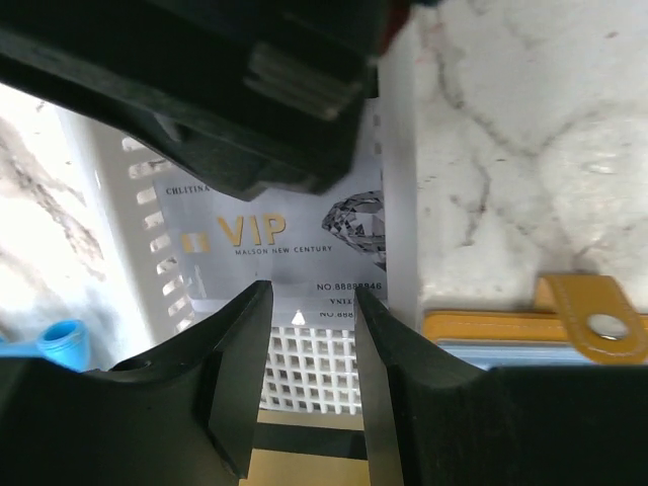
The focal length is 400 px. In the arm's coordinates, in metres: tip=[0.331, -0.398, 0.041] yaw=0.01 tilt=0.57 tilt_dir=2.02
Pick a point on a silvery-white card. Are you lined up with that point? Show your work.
Silvery-white card: at (318, 245)
Where the gripper would land: (325, 274)
Offset right in the image: about -0.002 m
Offset up in the image: about 0.014 m
Image right, in the arm's axes = (cos(yaw), sin(yaw)) = (cos(0.01), sin(0.01)) = (1.000, 0.010)
Image up, in the arm's axes = (-sin(yaw), cos(yaw)) = (-0.010, 1.000)
Move = offset right * image right + offset up * image up = -0.002 * (1.000, 0.010) + 0.014 * (-0.010, 1.000) = (-0.002, 0.014) m
Target = tip + move = (0.331, -0.398) + (-0.002, 0.014) = (0.329, -0.384) m
Length of the move = sqrt((-0.002)^2 + 0.014^2) = 0.014 m
Lined up (within 0.02 m)? 0.014 < 0.02, so yes
